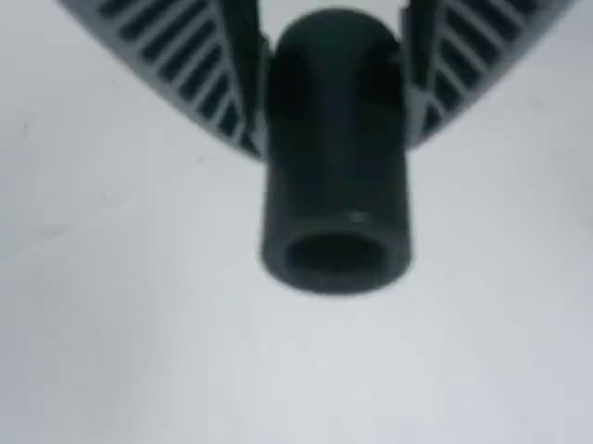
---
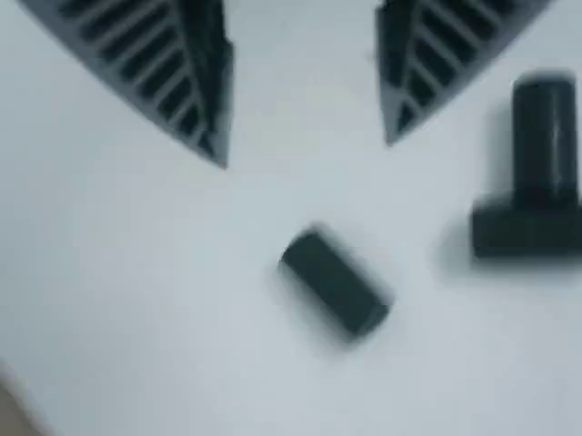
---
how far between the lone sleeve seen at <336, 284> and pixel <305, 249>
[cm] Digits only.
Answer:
2.9
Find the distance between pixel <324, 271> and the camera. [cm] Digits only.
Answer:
25.0
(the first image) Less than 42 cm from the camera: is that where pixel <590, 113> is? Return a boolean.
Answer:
True
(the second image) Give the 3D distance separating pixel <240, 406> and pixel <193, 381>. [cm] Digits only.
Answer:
3.7
